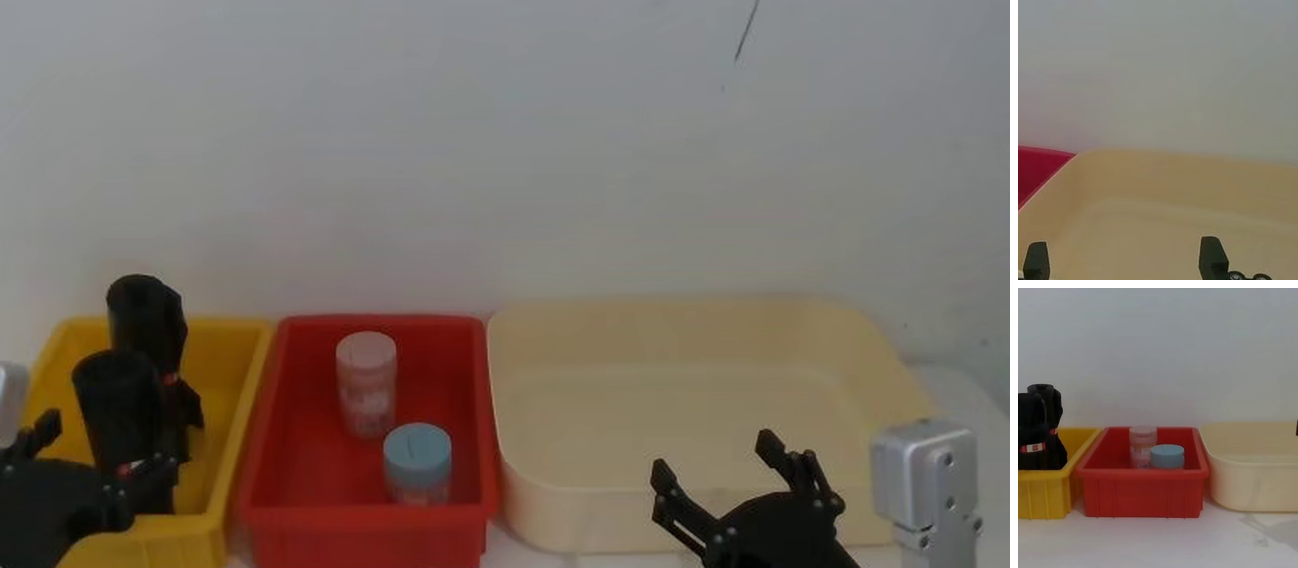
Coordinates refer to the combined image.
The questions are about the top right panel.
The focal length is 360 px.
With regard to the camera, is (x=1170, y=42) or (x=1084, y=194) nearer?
(x=1170, y=42)

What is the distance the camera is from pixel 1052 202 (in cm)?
36.6

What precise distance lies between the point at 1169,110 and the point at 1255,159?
0.117 m

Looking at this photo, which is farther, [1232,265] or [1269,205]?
[1269,205]

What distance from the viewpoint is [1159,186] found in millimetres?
463

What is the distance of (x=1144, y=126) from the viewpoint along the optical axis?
0.457m

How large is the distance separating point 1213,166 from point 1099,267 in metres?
0.183

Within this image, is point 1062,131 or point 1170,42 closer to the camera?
point 1170,42

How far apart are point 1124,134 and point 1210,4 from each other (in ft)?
0.585

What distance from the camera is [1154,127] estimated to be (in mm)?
456

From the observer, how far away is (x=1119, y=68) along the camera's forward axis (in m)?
0.435

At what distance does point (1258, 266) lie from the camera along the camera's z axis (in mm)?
376

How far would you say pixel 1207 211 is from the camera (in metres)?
0.458

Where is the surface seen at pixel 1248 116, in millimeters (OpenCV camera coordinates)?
(101, -25, 428)

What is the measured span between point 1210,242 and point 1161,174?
29.0 cm

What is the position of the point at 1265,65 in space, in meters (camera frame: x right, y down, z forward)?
(0.110, -0.076, 0.403)

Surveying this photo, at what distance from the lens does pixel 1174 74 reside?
16.75 inches

